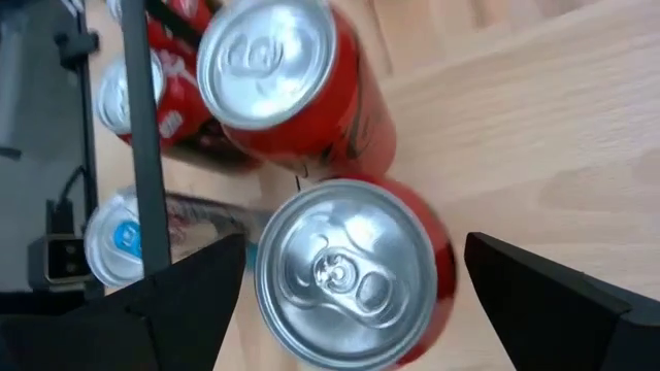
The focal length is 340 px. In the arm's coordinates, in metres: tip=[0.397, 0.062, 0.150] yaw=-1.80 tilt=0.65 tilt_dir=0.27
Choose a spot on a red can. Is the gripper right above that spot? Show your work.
Red can: at (345, 273)
Spot straight below the gripper: (359, 244)
Error right in the image ≈ -0.001 m
Error up in the image ≈ -0.008 m
Image right, in the arm's axes = (cos(yaw), sin(yaw)) = (cos(-1.80), sin(-1.80)) = (-0.227, -0.974)
Image up, in the arm's axes = (-sin(yaw), cos(yaw)) = (0.974, -0.227)
Move = error right * image right + error up * image up = -0.001 * (-0.227, -0.974) + (-0.008) * (0.974, -0.227) = (-0.008, 0.003) m
Target = tip + move = (0.397, 0.062) + (-0.008, 0.003) = (0.389, 0.065) m
Length of the move = sqrt((-0.008)^2 + 0.003^2) = 0.009 m
Lined up (within 0.02 m)? 0.009 < 0.02, so yes
